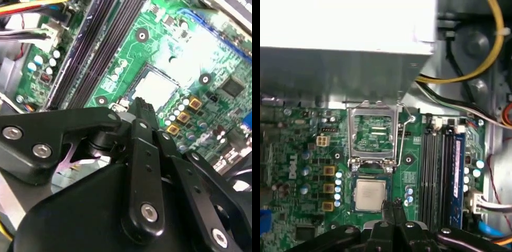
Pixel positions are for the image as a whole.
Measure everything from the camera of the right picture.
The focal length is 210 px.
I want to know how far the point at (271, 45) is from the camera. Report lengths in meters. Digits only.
0.079
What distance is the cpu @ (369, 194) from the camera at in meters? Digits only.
0.213
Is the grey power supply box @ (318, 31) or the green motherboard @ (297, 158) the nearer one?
grey power supply box
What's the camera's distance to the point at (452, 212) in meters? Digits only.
0.205
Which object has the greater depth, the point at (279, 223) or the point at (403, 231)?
point at (279, 223)
